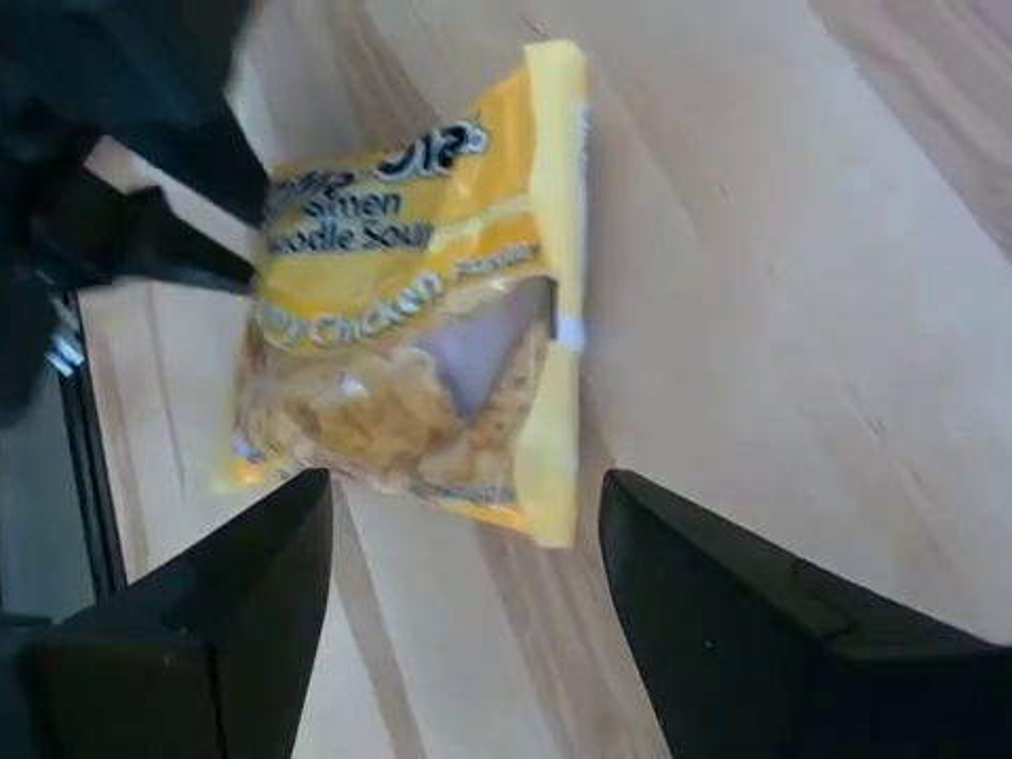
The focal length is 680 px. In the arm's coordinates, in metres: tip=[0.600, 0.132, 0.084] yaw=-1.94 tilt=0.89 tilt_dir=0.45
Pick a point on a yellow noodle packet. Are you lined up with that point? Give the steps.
Yellow noodle packet: at (414, 336)
Where the gripper would land, going straight down: (659, 504)
Error right in the picture ≈ -0.050 m
Error up in the picture ≈ 0.044 m
Picture right, in the arm's axes = (cos(yaw), sin(yaw)) = (cos(-1.94), sin(-1.94)) = (-0.361, -0.933)
Picture up, in the arm's axes = (-sin(yaw), cos(yaw)) = (0.933, -0.361)
Move = error right * picture right + error up * picture up = -0.050 * (-0.361, -0.933) + 0.044 * (0.933, -0.361) = (0.059, 0.031) m
New position = tip + move = (0.600, 0.132) + (0.059, 0.031) = (0.659, 0.163) m
Length of the move = sqrt(0.059^2 + 0.031^2) = 0.067 m
Lined up (within 0.02 m)? 0.067 >= 0.02, so no
